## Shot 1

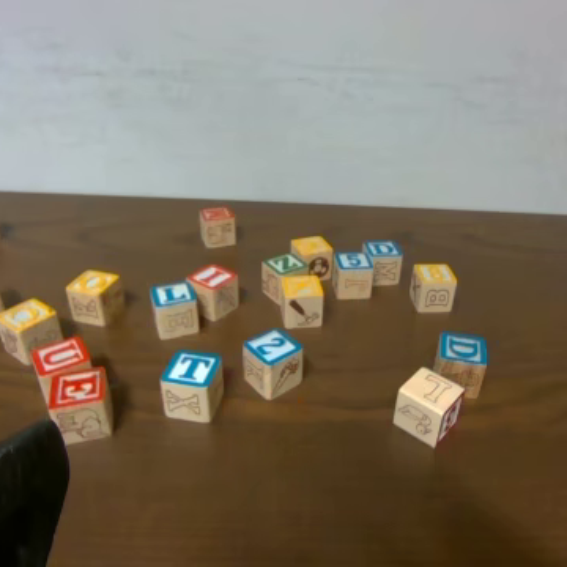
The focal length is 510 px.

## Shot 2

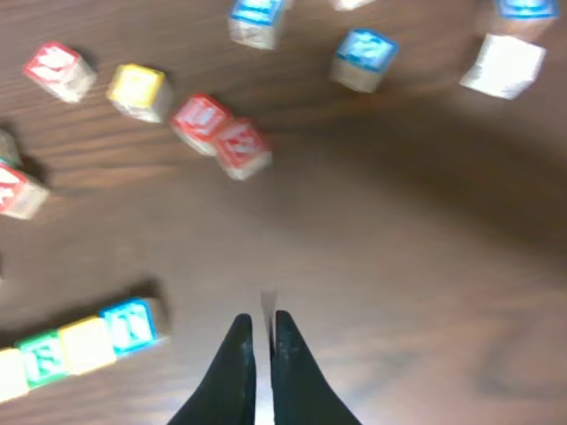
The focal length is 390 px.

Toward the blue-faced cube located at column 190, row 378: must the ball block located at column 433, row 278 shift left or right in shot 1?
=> left
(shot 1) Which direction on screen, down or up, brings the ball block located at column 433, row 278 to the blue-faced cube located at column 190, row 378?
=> down
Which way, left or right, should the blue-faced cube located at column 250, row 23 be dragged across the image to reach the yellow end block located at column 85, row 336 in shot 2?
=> left
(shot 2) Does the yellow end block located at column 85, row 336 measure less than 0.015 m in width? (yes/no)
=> No.
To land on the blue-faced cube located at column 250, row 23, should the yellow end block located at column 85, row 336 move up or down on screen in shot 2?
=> up
